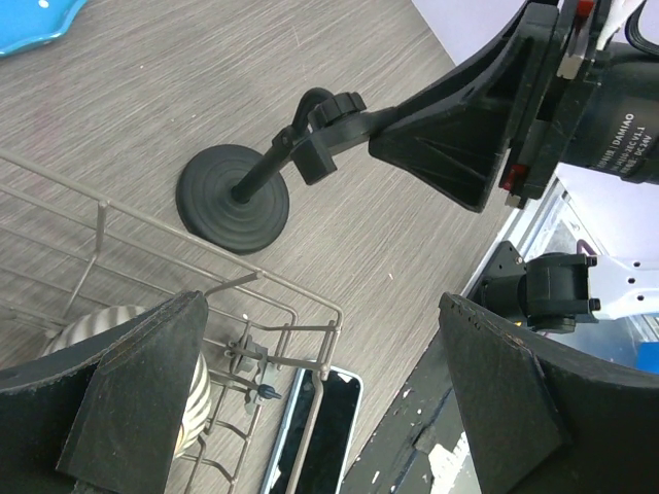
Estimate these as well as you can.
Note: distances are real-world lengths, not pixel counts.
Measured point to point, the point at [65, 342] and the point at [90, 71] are 26 cm apart.
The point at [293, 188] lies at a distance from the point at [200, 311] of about 31 cm.
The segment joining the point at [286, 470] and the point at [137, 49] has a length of 42 cm.
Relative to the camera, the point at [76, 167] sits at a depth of 34 cm.
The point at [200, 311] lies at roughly 14 cm from the camera.
